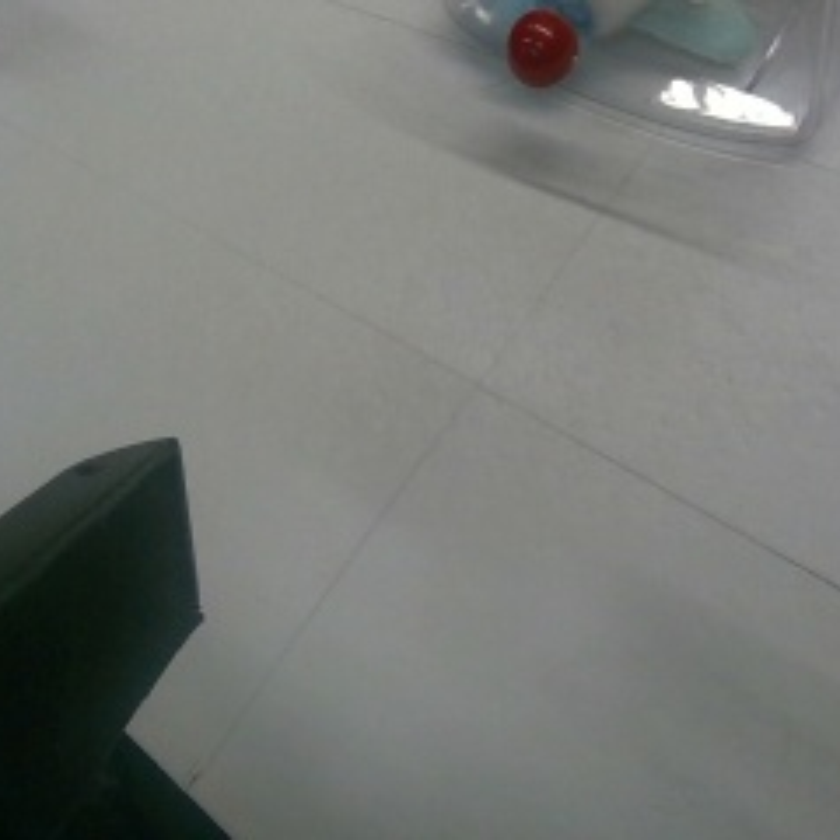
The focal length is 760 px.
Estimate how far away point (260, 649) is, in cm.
17.1
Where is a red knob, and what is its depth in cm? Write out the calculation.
Position in the image: (540, 36)
Edge pixels: (509, 49), (579, 49)
Apparent size = 579 - 509 = 70 px
Actual size: about 1.6 cm
Depth = focal length * actual size / apparent size = 760 * 1.6 / 70 = 17.4 cm
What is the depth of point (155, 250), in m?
0.225
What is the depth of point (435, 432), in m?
0.182
